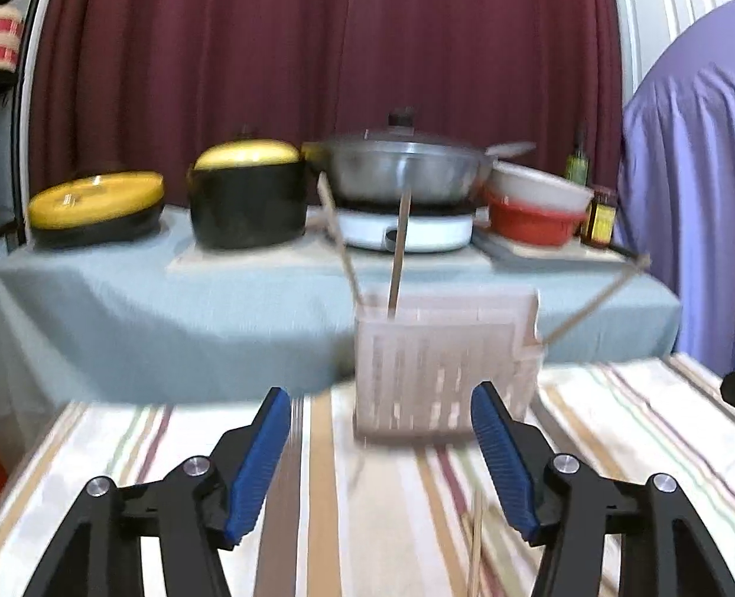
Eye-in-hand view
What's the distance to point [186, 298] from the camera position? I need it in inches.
Looks like 17.8 in.
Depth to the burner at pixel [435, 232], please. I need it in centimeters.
51.5 cm.
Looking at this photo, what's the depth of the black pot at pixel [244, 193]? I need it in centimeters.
51.4 cm or so.
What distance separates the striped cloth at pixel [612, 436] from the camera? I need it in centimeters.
Roughly 32.7 cm.
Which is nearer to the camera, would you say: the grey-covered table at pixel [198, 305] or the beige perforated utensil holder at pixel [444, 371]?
The beige perforated utensil holder is closer.
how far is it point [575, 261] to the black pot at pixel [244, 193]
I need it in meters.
I get 0.571 m.
